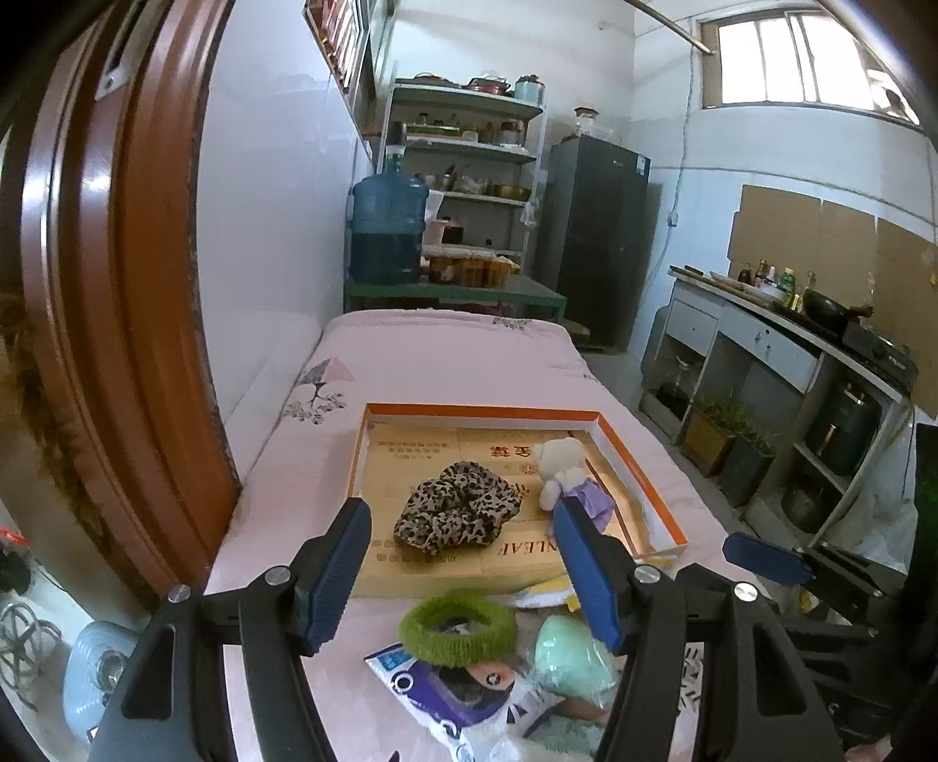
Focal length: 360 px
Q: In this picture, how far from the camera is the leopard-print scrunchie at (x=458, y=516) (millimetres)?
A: 289 millimetres
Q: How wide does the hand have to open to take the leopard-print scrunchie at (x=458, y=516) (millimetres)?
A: 86 millimetres
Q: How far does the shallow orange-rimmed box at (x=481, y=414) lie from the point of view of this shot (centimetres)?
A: 43.3 centimetres
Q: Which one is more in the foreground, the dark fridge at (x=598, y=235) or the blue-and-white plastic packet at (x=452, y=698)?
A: The blue-and-white plastic packet
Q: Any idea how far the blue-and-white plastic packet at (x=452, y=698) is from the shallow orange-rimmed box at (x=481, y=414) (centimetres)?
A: 32.2 centimetres
